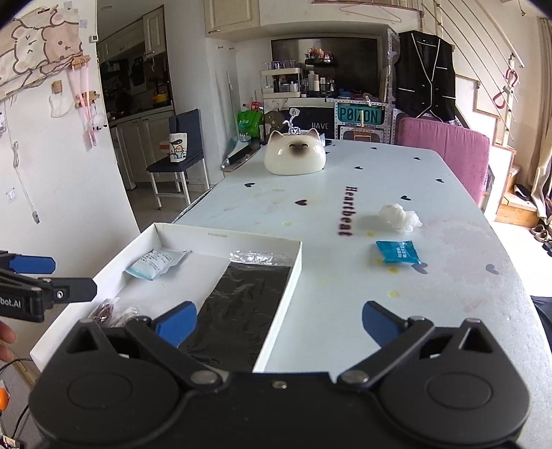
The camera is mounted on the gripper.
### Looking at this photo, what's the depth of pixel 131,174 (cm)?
257

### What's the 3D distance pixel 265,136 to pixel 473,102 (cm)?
175

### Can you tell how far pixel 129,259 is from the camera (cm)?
37

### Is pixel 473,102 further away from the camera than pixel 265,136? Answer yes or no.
No

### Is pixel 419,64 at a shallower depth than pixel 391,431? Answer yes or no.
No

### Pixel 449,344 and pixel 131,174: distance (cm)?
317

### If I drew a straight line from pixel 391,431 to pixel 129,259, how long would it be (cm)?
42

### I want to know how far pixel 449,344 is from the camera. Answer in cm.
7

